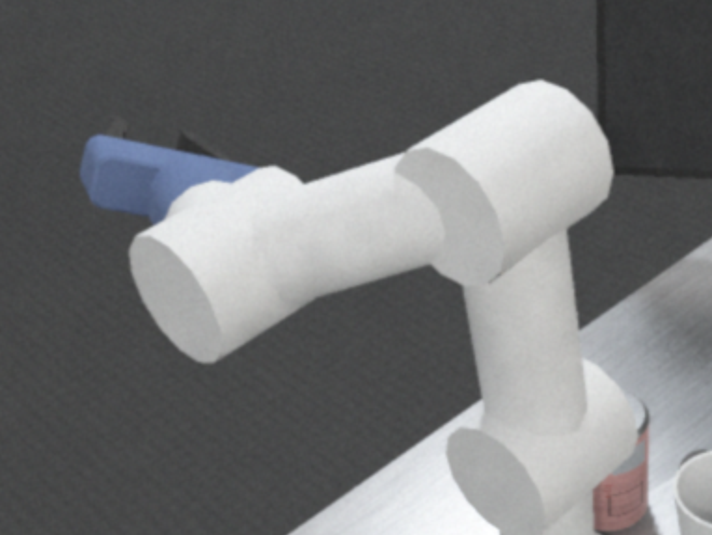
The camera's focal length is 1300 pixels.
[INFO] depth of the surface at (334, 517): 118 cm
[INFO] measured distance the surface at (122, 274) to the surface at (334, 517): 169 cm
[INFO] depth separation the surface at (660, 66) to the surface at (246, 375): 113 cm
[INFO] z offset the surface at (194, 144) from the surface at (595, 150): 35 cm
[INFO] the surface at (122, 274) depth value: 280 cm
